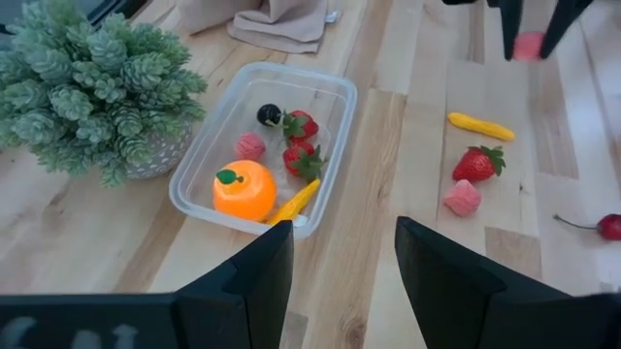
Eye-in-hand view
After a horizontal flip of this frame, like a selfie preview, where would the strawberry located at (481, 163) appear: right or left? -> left
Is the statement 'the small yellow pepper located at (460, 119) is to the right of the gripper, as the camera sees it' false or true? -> true
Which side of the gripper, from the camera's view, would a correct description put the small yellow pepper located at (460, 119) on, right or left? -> right
